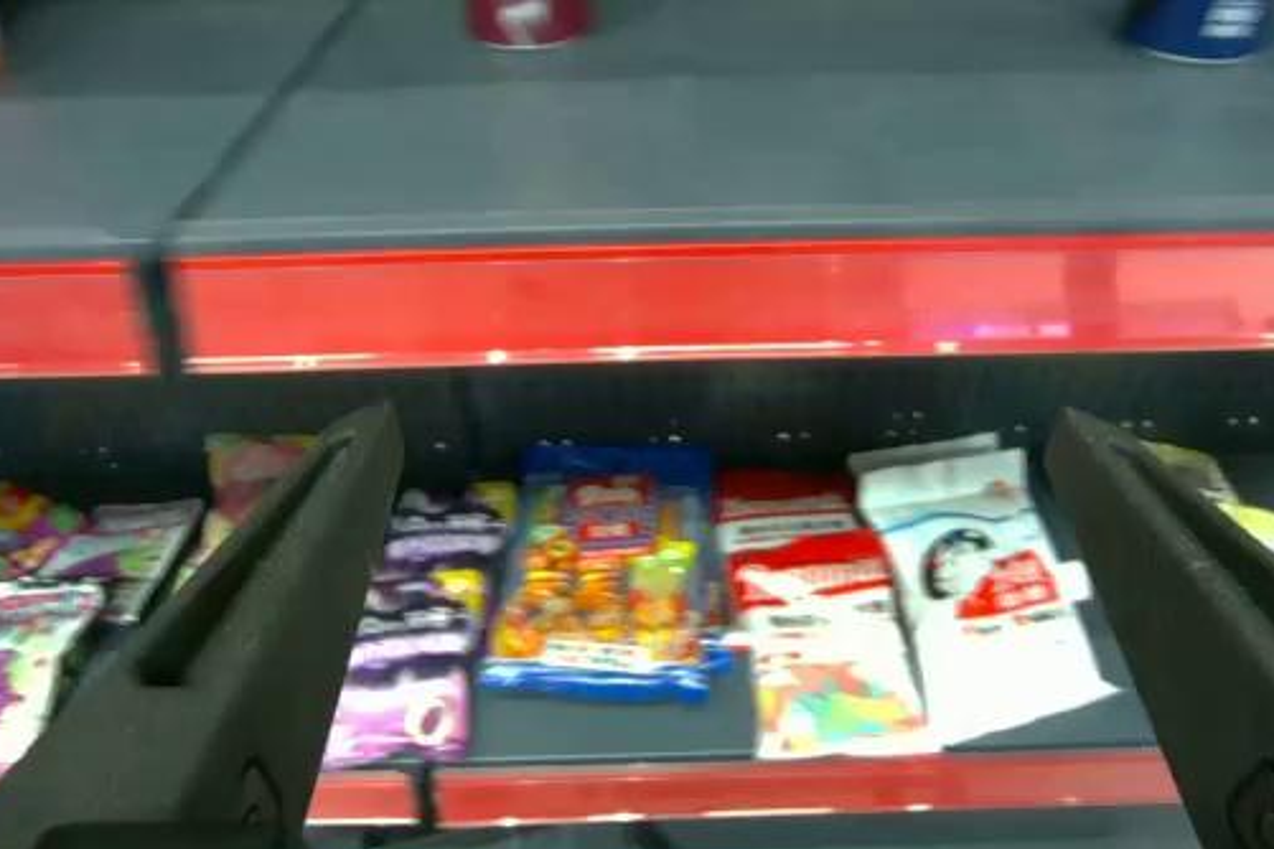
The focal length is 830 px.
Q: The white packet at <1000, 634>, length end to end?
A: 21.2 cm
Q: Where along the depth axis is the white packet at <1000, 634>, counting from the camera?
A: 61.3 cm
Q: Estimate the white packet at <1000, 634>'s real width, not how big it looks in the image.
A: 12.5 cm
